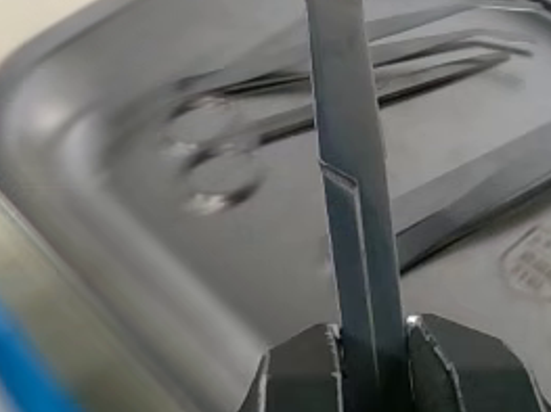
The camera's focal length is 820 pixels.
Tell me if the spot at (254, 298) is farther away than the slim pointed instrument at pixel (344, 178).

Yes.

Tell me if the spot at (346, 262) is farther away than the spot at (139, 124).

No.

Tell me if the spot at (36, 178) is farther away than the spot at (524, 55).

No.

